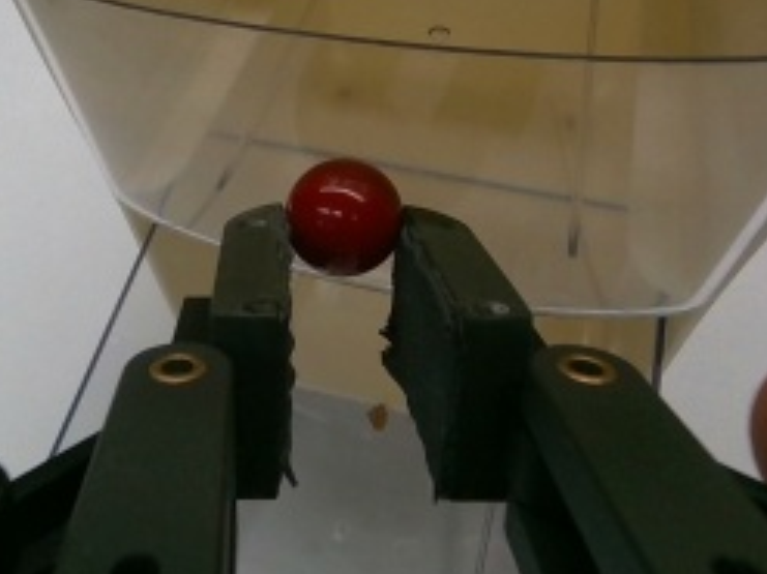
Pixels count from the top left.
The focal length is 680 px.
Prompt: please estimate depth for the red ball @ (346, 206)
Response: 10.1 centimetres

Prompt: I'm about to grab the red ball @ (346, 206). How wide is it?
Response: 1.7 centimetres

